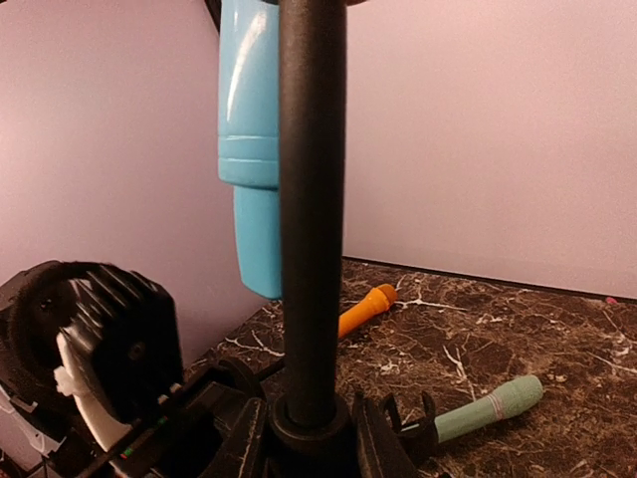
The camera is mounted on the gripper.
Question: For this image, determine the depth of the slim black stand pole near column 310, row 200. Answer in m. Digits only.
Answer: 0.059

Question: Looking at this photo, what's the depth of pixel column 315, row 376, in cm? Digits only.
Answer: 7.0

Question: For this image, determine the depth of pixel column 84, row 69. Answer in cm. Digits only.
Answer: 54.6

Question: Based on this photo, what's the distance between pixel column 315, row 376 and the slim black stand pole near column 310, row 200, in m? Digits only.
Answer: 0.038

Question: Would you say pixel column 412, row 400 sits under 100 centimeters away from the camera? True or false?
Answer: True.

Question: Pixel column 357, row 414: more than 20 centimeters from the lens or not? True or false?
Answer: False.

